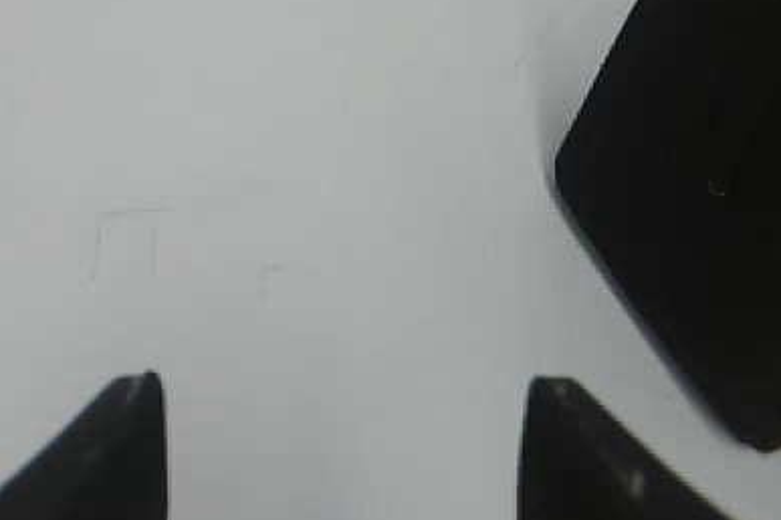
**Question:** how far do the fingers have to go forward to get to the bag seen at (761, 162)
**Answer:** 0.197 m forward.

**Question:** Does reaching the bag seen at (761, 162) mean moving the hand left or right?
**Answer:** Easy: right.

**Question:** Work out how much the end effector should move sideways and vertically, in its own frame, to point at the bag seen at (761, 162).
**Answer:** It's 0.134 m right and 0.031 m down.

